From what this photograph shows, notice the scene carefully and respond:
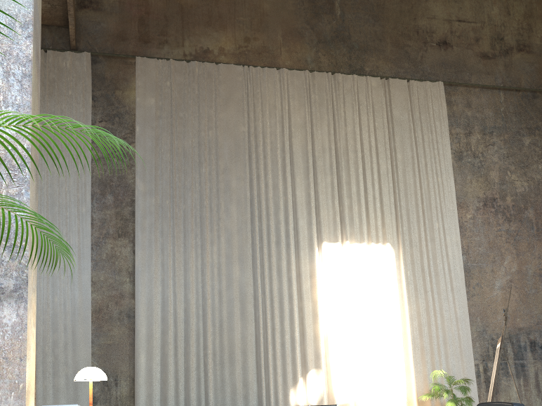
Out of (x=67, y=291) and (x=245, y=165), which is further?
(x=245, y=165)

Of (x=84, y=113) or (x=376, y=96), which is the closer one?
(x=84, y=113)

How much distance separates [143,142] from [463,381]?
29.6 feet

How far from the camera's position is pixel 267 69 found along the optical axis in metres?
15.1

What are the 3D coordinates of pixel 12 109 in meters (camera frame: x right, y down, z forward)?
(-1.87, -0.68, 4.50)

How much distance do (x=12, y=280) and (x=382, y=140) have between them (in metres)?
12.3

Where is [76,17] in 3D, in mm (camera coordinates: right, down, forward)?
(-4383, -4154, 14394)

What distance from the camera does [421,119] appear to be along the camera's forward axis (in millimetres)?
15841

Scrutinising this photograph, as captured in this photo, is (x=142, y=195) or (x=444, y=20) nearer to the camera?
(x=142, y=195)

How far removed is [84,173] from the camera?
13.1 m

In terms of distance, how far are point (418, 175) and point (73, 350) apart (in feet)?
29.5

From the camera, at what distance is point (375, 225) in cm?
1461

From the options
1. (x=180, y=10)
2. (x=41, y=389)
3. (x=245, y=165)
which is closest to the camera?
(x=41, y=389)

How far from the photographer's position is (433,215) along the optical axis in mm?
15083

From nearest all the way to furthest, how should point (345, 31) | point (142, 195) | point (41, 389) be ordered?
1. point (41, 389)
2. point (142, 195)
3. point (345, 31)

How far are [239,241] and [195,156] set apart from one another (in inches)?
84.7

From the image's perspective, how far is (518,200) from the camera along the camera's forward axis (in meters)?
16.1

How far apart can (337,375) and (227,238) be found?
3.85 meters

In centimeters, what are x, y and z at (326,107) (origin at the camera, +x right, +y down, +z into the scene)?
(132, -224, 1524)

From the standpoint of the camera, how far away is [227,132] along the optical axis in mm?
14317

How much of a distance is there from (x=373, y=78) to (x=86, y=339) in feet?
30.4

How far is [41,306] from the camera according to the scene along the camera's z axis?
1199cm

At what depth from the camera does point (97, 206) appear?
1313 cm
